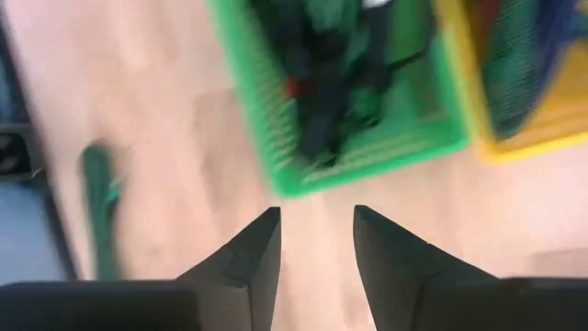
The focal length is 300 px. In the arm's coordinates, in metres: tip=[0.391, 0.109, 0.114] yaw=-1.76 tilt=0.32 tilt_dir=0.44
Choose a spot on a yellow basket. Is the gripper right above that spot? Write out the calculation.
Yellow basket: at (554, 130)
Spot straight below the gripper: (331, 190)
Gap right in the image ≈ 0.121 m
Gap up in the image ≈ 0.033 m
Image right, in the arm's axes = (cos(yaw), sin(yaw)) = (cos(-1.76), sin(-1.76)) = (-0.188, -0.982)
Image up, in the arm's axes = (-sin(yaw), cos(yaw)) = (0.982, -0.188)
Move = gap right × image right + gap up × image up = 0.121 × (-0.188, -0.982) + 0.033 × (0.982, -0.188) = (0.010, -0.125) m
Target = tip + move = (0.391, 0.109) + (0.010, -0.125) = (0.401, -0.016) m
Distance to move = √(0.010² + (-0.125)²) = 0.125 m
Lined up (within 0.02 m)? 0.125 ≥ 0.02, so no
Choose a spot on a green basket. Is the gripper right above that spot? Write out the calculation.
Green basket: at (419, 133)
Spot straight below the gripper: (331, 190)
Gap right in the image ≈ 0.052 m
Gap up in the image ≈ 0.032 m
Image right, in the arm's axes = (cos(yaw), sin(yaw)) = (cos(-1.76), sin(-1.76)) = (-0.188, -0.982)
Image up, in the arm's axes = (-sin(yaw), cos(yaw)) = (0.982, -0.188)
Move = gap right × image right + gap up × image up = 0.052 × (-0.188, -0.982) + 0.032 × (0.982, -0.188) = (0.022, -0.057) m
Target = tip + move = (0.391, 0.109) + (0.022, -0.057) = (0.413, 0.052) m
Distance to move = √(0.022² + (-0.057)²) = 0.061 m
Lined up (within 0.02 m)? 0.061 ≥ 0.02, so no
